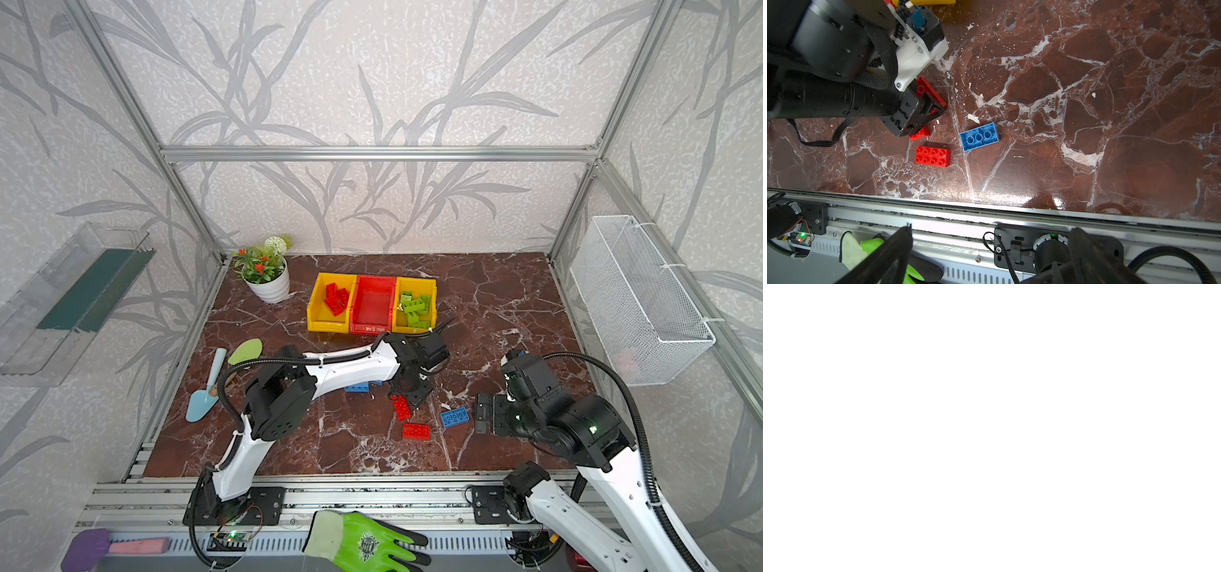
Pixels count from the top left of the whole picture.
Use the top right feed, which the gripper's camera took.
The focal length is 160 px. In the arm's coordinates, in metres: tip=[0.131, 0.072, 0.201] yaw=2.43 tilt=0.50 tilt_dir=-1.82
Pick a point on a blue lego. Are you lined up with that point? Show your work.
Blue lego: at (979, 136)
Going straight down, the gripper lands at: (1012, 170)
Error right in the picture ~ -0.057 m
Error up in the picture ~ 0.057 m
Picture right, in the arm's axes = (cos(yaw), sin(yaw)) = (cos(2.43), sin(2.43)) = (-0.757, 0.653)
Picture up, in the arm's axes = (-sin(yaw), cos(yaw)) = (-0.653, -0.757)
Move = error right * picture right + error up * picture up = -0.057 * (-0.757, 0.653) + 0.057 * (-0.653, -0.757) = (0.006, -0.080) m
New position = tip + move = (0.131, 0.072) + (0.006, -0.080) = (0.137, -0.008) m
Length of the move = sqrt(0.006**2 + (-0.080)**2) = 0.080 m
Lined up (within 0.02 m)? 0.080 >= 0.02, so no
